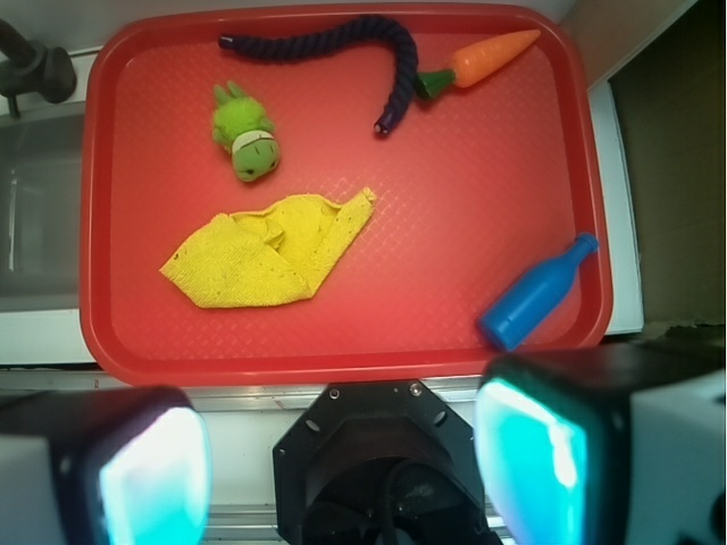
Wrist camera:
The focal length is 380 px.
Say the depth of the surface at <56, 233>.
Around 12.5 inches.
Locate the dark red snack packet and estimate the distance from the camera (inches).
I can't tell, because I don't see any dark red snack packet.
Locate the blue bottle with one point.
<534, 296>
Please report the distance between the lens and the surface at <544, 66>.
About 12.8 inches from the camera.
Point to a toy carrot, then give the depth in inches.
<487, 56>, 12.0 inches
